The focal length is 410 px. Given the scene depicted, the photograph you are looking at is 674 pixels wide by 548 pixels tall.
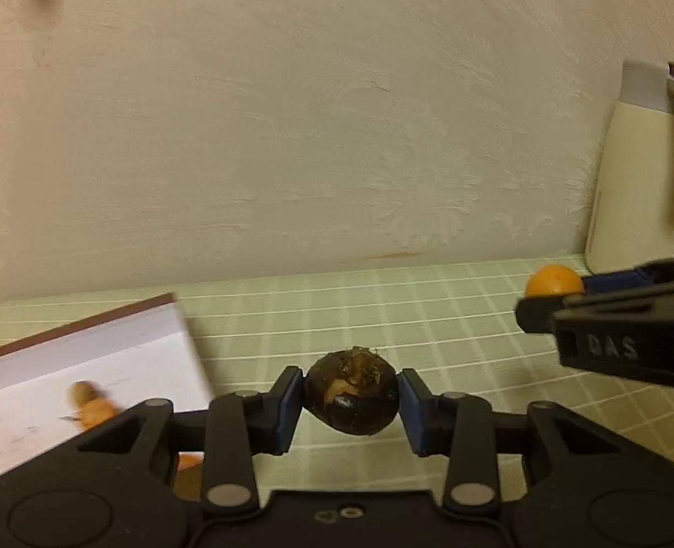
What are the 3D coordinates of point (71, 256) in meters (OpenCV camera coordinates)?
(-0.362, -0.025, 0.481)

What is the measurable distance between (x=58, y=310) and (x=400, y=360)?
424mm

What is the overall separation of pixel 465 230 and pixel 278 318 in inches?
10.06

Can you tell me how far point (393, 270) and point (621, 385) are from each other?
28.3 centimetres

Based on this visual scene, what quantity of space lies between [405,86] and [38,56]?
453 millimetres

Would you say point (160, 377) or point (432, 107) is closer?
point (160, 377)

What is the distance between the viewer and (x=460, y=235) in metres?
0.502

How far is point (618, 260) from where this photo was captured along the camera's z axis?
0.398 meters

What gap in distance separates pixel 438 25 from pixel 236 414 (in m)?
0.443

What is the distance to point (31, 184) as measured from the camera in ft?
1.414

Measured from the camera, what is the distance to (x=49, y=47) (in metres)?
0.354

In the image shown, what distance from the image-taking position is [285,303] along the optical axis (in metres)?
0.433

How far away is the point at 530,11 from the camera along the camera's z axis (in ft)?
1.224

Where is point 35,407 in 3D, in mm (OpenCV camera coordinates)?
(-282, 122, 294)

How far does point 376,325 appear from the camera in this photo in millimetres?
391

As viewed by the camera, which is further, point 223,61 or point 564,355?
point 223,61

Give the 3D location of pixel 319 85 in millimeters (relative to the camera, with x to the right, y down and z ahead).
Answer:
(-20, -203, 414)

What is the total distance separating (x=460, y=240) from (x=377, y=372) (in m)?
0.396

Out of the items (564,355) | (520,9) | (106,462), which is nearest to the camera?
(106,462)

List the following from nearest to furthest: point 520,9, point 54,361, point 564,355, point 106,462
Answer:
1. point 106,462
2. point 564,355
3. point 54,361
4. point 520,9

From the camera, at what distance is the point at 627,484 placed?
0.052 meters

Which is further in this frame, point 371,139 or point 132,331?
point 371,139

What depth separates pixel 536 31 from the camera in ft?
1.260
